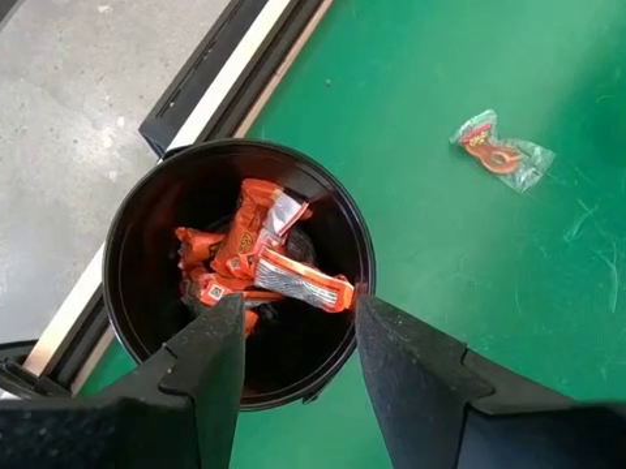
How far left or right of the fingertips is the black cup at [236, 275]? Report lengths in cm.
3.0 centimeters left
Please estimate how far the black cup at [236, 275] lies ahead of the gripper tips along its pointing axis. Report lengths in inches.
6.5 inches
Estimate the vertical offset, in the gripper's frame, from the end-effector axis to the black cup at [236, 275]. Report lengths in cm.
6.7 centimeters down
